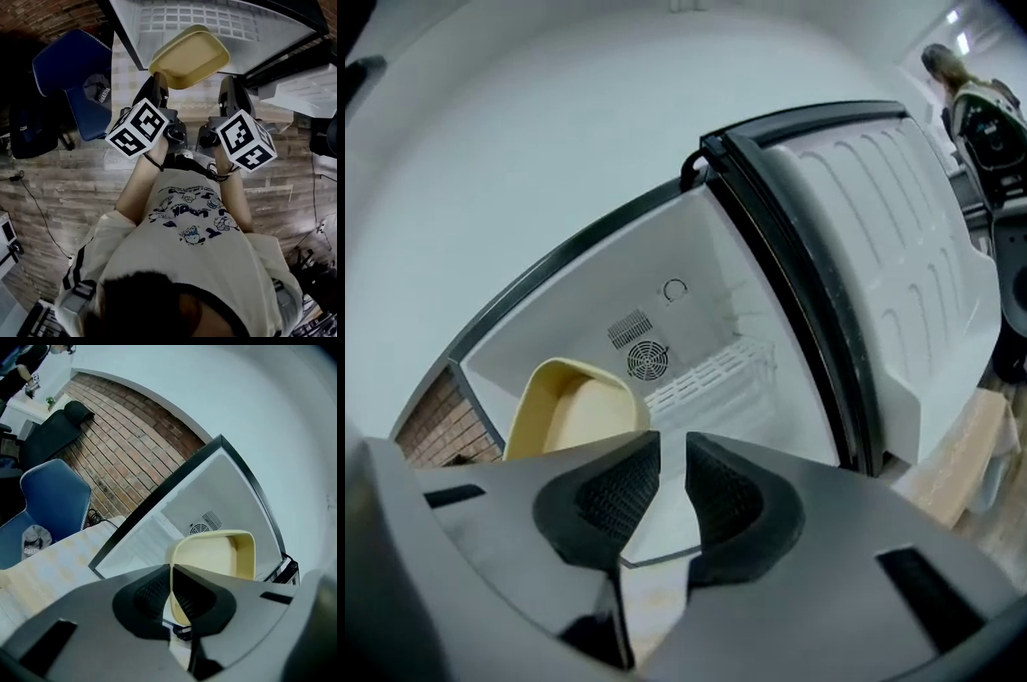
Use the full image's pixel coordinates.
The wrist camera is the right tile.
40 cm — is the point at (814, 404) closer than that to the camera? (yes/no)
Yes.
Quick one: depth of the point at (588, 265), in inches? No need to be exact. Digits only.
8
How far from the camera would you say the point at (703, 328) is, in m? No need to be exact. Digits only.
0.41
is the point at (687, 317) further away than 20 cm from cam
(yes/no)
Yes.
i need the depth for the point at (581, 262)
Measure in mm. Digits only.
182
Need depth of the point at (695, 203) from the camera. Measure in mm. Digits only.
189
